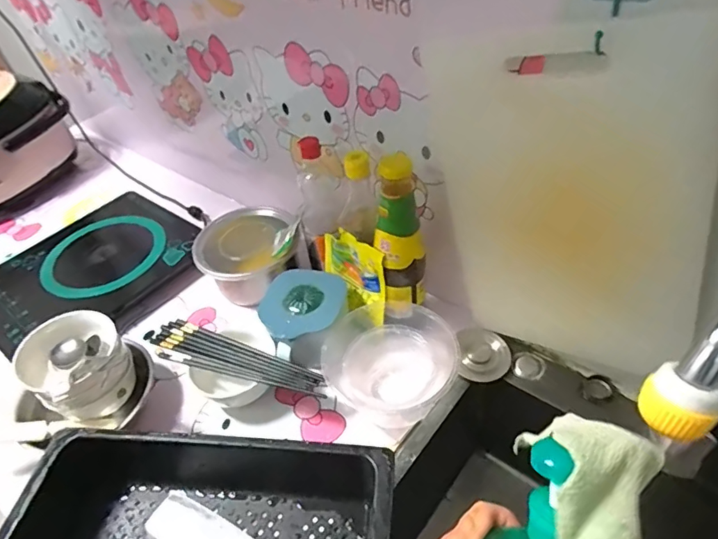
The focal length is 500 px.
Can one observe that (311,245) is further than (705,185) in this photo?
Yes

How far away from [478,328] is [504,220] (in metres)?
0.16

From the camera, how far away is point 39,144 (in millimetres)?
1028

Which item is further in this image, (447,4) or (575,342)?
(575,342)

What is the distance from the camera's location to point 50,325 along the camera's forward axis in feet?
2.09

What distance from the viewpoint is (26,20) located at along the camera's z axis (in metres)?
1.23

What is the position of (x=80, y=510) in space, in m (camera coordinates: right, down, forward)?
(-0.297, 0.257, 0.529)

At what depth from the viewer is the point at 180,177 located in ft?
4.01

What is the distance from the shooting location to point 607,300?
1.821ft

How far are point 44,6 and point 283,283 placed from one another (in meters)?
0.89

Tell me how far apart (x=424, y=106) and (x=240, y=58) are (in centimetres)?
32.4

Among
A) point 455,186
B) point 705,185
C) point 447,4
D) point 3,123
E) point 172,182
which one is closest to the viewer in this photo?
point 705,185

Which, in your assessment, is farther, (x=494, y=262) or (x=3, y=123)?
(x=3, y=123)

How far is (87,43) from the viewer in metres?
1.07

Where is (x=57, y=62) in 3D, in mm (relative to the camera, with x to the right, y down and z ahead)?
(-771, -529, 1280)

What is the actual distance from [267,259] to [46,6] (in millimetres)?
806

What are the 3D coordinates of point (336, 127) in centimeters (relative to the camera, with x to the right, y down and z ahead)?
(-3.0, -19.4, 68.3)

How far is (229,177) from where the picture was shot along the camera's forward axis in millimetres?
1274

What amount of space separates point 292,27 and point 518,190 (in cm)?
34.5

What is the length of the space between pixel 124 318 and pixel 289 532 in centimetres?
43.0

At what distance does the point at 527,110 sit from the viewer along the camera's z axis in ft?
1.65

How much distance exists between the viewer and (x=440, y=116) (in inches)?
22.07

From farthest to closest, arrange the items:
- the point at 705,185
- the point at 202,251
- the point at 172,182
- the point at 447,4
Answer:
the point at 172,182 → the point at 202,251 → the point at 447,4 → the point at 705,185
